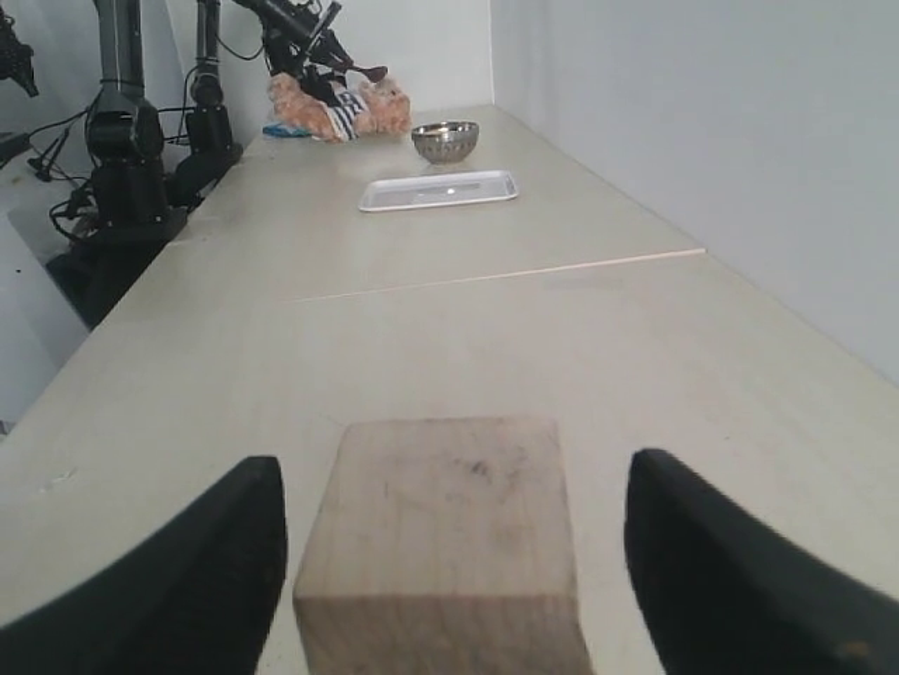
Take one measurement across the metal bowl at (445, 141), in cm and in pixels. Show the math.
True size ~ 12.6 cm
Opposite edges: (413, 142), (476, 142)
Apparent size = 476 - 413 = 63 px
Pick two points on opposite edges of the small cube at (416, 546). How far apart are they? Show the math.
True size ~ 4.3 cm
Opposite edges: (306, 546), (572, 546)
Apparent size = 572 - 306 = 266 px
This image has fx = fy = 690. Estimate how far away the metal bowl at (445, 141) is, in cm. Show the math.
Depth = focal length * true size / apparent size = 690 * 12.6 / 63 = 138.0 cm
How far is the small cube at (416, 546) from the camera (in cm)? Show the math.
Depth = focal length * true size / apparent size = 690 * 4.3 / 266 = 11.2 cm
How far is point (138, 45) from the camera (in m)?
1.030
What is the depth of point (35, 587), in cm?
7.8
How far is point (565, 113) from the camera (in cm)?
130.3
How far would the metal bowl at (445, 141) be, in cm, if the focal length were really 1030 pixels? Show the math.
Depth = focal length * true size / apparent size = 1030 * 12.6 / 63 = 206.0 cm
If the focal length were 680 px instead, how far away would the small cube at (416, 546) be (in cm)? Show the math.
Depth = focal length * true size / apparent size = 680 * 4.3 / 266 = 11.0 cm
